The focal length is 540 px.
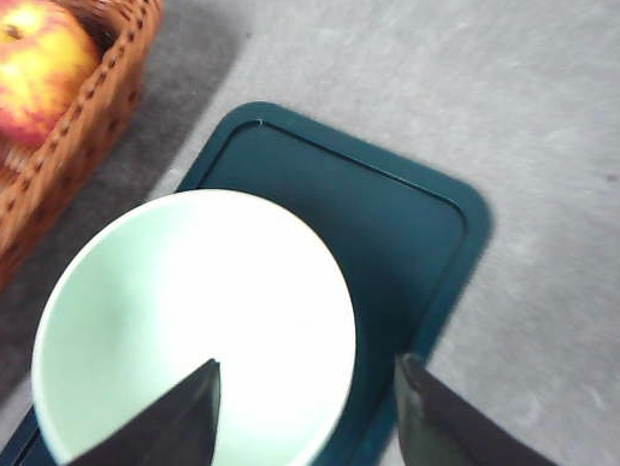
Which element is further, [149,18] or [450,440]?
[149,18]

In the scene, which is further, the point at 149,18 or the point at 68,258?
the point at 68,258

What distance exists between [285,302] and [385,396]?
0.065 m

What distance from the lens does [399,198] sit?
0.289 m

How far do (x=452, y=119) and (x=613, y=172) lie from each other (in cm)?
8.6

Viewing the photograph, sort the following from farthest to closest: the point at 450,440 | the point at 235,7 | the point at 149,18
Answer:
the point at 235,7
the point at 149,18
the point at 450,440

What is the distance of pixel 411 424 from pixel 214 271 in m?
0.167

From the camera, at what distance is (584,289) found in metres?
0.264

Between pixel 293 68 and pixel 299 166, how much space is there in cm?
6.8

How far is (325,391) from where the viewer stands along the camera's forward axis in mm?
212

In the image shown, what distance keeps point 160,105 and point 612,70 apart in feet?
0.847

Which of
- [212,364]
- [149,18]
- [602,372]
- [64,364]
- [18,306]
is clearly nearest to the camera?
[212,364]

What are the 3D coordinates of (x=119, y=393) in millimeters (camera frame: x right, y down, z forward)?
(-87, 73, 248)

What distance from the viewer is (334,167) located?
300 mm

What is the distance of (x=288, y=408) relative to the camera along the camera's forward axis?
0.234m

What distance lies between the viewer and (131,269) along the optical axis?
24.9 cm

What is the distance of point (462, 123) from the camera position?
0.303m

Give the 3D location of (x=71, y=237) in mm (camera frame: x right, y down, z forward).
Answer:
(-136, 3, 311)

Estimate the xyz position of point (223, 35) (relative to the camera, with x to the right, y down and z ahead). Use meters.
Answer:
(-0.055, -0.124, 0.346)

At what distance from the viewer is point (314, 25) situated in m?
0.339

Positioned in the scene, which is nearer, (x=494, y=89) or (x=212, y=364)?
(x=212, y=364)

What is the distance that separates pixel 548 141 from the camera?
293 millimetres

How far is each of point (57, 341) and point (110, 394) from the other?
1.38 inches
